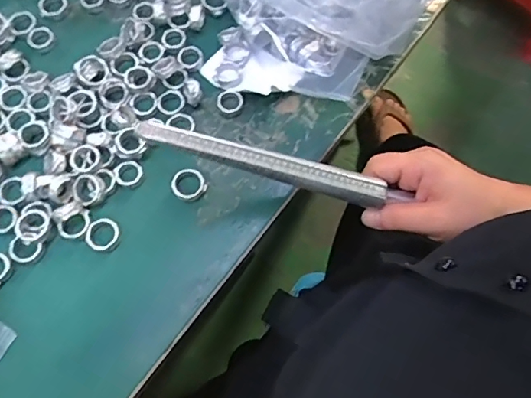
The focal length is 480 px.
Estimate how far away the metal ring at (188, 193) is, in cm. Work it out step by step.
Opposite edges: (170, 185), (207, 185)
Real size ≈ 2.8 cm
Apparent size = 207 - 170 = 37 px
Depth = focal length * real size / apparent size = 480 * 2.8 / 37 = 36.3 cm
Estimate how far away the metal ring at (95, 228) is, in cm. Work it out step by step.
Opposite edges: (85, 234), (120, 234)
Real size ≈ 2.5 cm
Apparent size = 120 - 85 = 35 px
Depth = focal length * real size / apparent size = 480 * 2.5 / 35 = 34.3 cm
